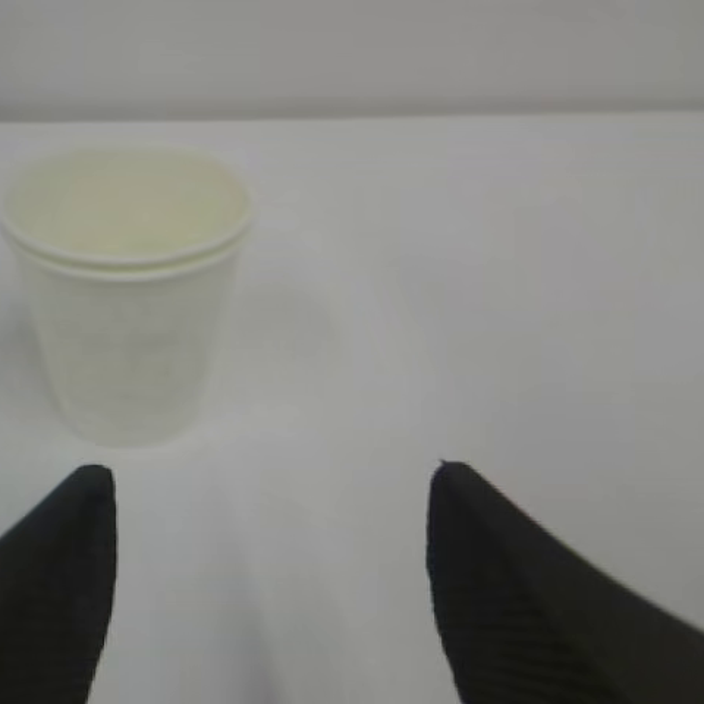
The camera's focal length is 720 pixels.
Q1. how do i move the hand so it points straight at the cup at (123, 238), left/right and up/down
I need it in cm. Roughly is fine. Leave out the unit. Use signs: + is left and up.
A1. 5, 1

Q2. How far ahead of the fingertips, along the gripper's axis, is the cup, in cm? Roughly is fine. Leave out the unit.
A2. 14

